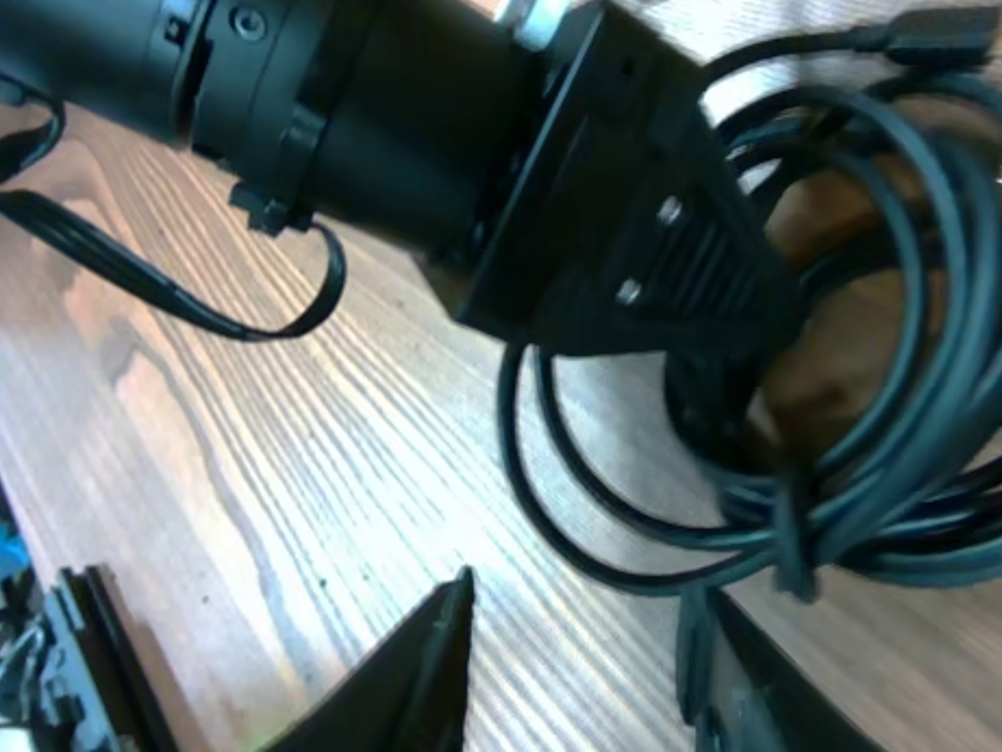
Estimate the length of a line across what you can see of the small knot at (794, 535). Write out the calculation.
Actual span ≈ 2.7 cm
Endpoints: (791, 475), (798, 599)
Span in the image = √((798 − 791)² + (599 − 475)²) = 124 px
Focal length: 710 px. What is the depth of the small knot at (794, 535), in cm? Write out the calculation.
Depth = focal length × actual span / span in the image = 710 × 2.7 / 124 = 15.5 cm
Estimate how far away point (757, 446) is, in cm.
19.6
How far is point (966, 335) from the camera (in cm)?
13.6
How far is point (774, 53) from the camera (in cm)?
21.1
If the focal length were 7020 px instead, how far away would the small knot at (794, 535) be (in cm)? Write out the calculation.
Depth = focal length × actual span / span in the image = 7020 × 2.7 / 124 = 152.9 cm
